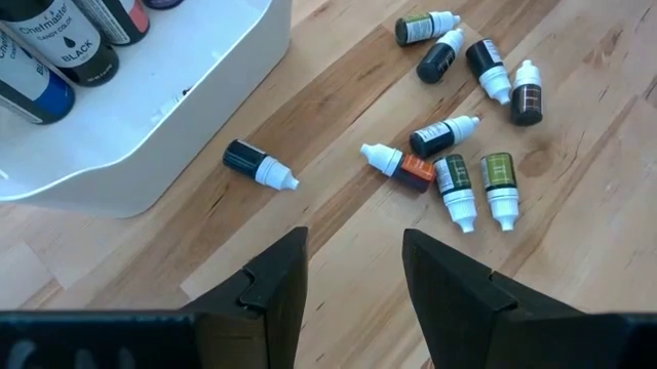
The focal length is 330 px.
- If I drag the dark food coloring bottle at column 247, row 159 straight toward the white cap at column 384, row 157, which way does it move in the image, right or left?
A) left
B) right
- B
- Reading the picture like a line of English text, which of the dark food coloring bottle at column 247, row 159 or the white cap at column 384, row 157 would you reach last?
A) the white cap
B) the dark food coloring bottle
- A
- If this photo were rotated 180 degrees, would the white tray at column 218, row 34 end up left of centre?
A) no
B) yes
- A
